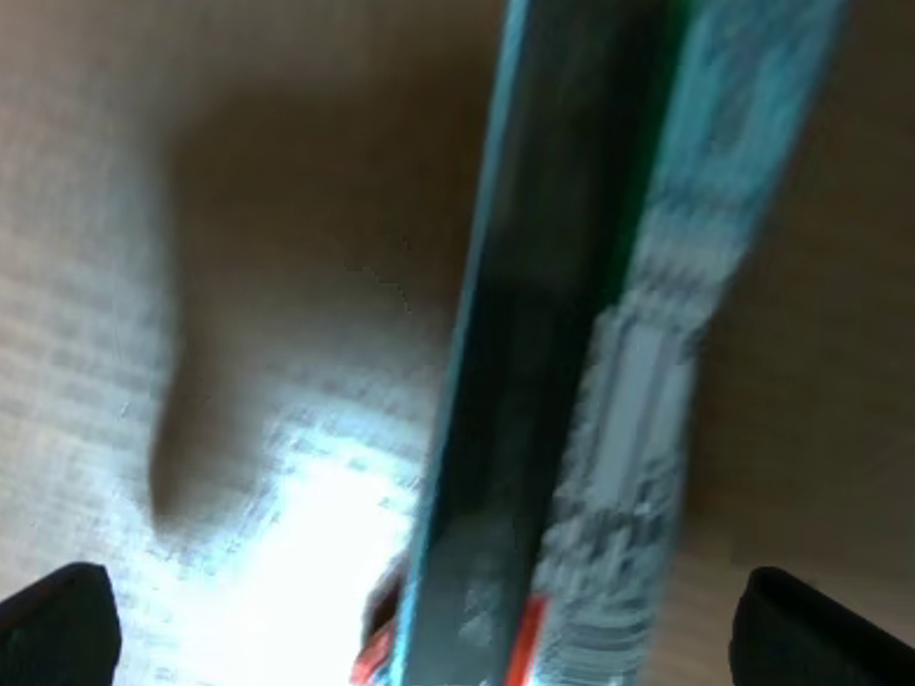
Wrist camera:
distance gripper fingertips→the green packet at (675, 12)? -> The green packet at (675, 12) sits 7.2 cm from the gripper's fingertips.
